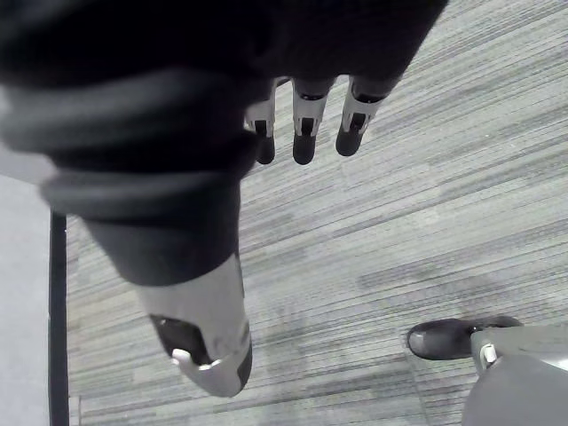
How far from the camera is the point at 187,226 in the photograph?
0.053 meters

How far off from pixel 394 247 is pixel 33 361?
42.29 inches

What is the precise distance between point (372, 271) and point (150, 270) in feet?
1.922

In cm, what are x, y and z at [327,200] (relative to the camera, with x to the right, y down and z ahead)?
(12.4, -5.5, 65.2)

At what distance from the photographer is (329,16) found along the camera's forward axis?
44mm

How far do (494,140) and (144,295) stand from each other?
0.694m

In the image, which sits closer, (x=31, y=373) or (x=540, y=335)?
(x=540, y=335)

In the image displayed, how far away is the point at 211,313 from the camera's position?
6.6 centimetres

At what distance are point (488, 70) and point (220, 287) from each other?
76.5 centimetres

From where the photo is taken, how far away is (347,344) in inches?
22.74

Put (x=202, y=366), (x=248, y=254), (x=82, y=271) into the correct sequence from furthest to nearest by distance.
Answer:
1. (x=82, y=271)
2. (x=248, y=254)
3. (x=202, y=366)

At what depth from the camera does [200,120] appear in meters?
0.044

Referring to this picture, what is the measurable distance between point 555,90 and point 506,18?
20.5 centimetres

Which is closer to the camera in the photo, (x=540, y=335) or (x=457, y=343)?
(x=540, y=335)

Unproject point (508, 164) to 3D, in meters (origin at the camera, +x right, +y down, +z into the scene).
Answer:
(0.454, -0.113, 0.520)

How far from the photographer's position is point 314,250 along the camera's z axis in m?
0.641

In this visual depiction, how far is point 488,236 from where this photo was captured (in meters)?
0.510

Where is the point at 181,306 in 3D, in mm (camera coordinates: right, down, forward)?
(-22, 20, 63)

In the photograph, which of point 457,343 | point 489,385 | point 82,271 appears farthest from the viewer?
point 82,271

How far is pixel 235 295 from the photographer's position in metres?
0.070

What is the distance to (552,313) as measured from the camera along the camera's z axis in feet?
1.471

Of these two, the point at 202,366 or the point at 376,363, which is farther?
the point at 376,363

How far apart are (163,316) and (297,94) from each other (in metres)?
0.107
